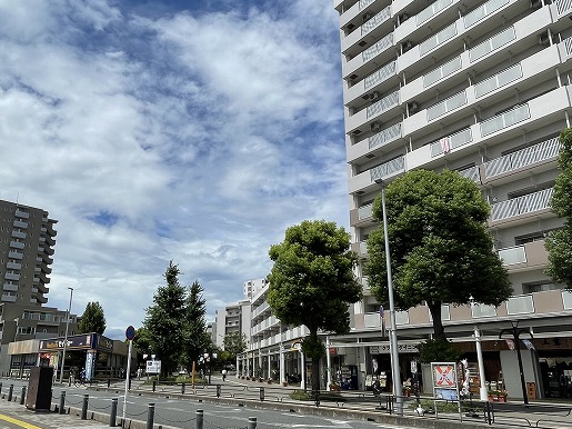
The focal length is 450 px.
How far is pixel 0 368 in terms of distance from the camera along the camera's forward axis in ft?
241

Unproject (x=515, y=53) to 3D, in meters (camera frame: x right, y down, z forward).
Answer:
(14.32, -9.95, 29.90)

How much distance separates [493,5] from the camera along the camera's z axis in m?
30.5

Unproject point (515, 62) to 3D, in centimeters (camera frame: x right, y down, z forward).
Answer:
(1429, -938, 2981)

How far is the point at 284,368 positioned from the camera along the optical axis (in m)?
53.9

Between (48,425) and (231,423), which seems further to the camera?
(231,423)

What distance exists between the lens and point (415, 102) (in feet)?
115

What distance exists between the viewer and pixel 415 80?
34.1 meters

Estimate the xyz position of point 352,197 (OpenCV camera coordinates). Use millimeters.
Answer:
(5260, -1278, 36649)

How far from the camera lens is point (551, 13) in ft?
90.5

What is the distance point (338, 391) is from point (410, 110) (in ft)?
70.0

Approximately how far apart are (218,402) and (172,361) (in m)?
24.2

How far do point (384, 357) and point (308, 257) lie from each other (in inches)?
446

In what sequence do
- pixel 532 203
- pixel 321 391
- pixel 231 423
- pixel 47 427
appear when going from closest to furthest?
pixel 47 427
pixel 231 423
pixel 532 203
pixel 321 391

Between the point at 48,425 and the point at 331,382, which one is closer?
the point at 48,425

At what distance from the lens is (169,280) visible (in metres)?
48.8

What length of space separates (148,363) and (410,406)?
31.2m

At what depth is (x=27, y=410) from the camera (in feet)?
53.0

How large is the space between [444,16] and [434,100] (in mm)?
5855

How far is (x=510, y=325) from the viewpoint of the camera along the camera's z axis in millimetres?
25281

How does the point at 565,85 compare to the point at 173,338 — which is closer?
the point at 565,85

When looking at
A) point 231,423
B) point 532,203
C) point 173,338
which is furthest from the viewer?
point 173,338

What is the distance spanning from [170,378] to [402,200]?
3712 centimetres
